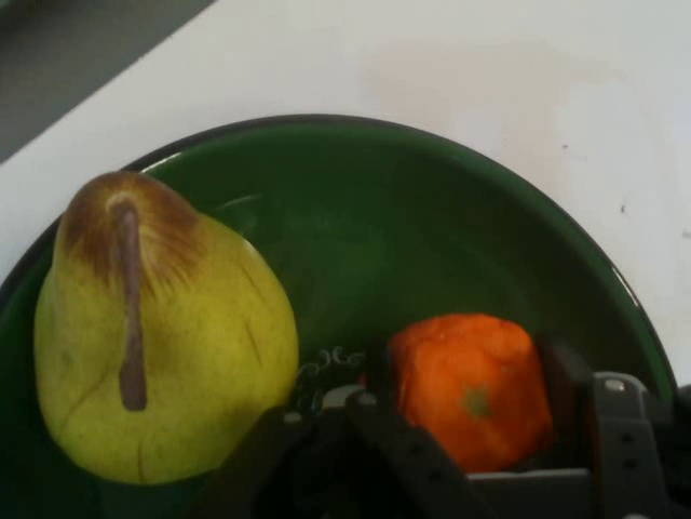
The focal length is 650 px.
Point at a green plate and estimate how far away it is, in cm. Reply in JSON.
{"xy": [432, 217], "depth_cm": 25.0}
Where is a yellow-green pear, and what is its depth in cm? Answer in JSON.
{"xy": [163, 336], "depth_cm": 15.0}
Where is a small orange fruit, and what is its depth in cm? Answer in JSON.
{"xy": [468, 402], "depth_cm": 16.1}
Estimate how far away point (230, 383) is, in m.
0.17
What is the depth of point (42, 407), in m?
0.17
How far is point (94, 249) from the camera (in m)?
0.14
